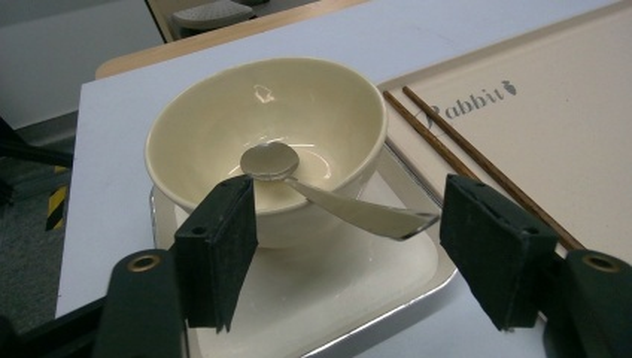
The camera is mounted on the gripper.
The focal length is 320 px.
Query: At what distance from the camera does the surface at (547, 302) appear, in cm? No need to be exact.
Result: 7 centimeters
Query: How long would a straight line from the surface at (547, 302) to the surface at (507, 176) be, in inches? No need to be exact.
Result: 6 inches
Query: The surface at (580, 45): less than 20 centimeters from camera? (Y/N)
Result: N
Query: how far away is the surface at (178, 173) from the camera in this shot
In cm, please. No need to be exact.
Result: 17 centimeters
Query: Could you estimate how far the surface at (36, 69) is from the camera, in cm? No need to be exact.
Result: 111 centimeters
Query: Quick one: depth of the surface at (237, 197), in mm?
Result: 87 millimeters
